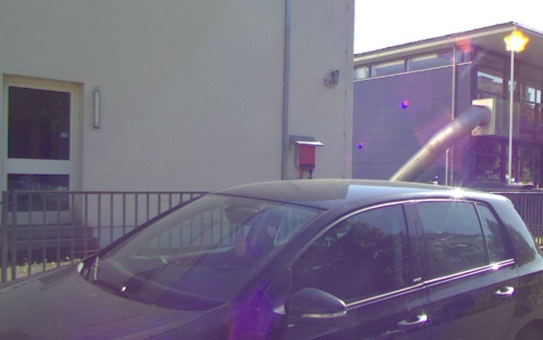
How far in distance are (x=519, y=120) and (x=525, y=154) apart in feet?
11.1

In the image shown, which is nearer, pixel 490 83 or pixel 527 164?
pixel 490 83

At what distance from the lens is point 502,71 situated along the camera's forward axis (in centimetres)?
2646

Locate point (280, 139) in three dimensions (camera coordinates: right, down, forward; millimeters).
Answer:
(237, -672, 13582)

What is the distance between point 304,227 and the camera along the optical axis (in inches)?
109

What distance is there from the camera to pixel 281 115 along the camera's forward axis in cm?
1360

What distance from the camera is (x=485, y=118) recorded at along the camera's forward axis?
22183mm

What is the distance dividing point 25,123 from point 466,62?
16.5 meters

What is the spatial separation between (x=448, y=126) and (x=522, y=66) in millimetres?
6418

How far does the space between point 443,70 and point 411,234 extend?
22.3m

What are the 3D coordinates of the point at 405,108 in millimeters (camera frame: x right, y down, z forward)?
(5881, -2568, 25733)

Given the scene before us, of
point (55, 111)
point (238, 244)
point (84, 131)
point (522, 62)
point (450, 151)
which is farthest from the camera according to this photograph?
point (522, 62)

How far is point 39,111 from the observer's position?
14460 millimetres

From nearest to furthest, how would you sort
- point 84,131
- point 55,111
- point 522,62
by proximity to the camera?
point 84,131 < point 55,111 < point 522,62

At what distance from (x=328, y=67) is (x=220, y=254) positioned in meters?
11.0

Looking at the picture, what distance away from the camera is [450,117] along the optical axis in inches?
939

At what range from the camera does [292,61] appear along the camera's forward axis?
1378cm

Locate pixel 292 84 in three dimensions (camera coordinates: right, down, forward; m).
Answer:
(0.49, -1.89, 13.78)

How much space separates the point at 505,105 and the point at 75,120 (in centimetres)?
1707

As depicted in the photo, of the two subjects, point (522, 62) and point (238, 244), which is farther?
point (522, 62)

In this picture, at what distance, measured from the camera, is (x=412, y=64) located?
89.1 ft

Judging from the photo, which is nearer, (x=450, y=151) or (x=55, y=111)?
(x=55, y=111)

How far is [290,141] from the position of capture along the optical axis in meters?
13.8
